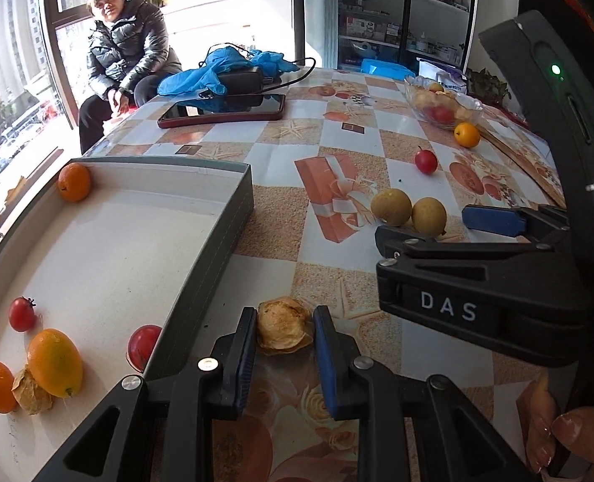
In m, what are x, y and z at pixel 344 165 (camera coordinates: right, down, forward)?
(0.042, -0.065, 0.213)

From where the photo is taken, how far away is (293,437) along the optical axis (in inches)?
3.52

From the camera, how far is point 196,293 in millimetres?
110

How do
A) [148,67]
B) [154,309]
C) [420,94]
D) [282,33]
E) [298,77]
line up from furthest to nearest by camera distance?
[282,33], [148,67], [298,77], [420,94], [154,309]

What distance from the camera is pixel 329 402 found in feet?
0.216

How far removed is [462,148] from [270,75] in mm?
303

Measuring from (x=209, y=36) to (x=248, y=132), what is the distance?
1145 mm

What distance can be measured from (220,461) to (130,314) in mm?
93

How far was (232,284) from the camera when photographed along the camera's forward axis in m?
0.139

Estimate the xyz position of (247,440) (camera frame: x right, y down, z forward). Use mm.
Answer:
(-21, 88, 87)

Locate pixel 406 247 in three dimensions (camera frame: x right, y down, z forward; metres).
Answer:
(0.048, 0.003, 0.105)

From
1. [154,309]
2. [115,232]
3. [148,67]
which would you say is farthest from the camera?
[148,67]

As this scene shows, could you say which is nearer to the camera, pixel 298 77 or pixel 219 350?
pixel 219 350

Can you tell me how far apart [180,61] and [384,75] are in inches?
42.76

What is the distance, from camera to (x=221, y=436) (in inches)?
3.45

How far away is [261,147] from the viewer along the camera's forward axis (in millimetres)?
230

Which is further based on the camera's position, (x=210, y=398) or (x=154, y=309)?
(x=154, y=309)

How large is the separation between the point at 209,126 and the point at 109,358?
25.9 centimetres

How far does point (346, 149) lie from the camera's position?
0.230 m

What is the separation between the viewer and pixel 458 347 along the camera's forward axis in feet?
0.376

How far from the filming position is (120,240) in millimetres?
153

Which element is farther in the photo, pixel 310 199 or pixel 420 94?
pixel 420 94

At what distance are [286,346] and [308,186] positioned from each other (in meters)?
0.125
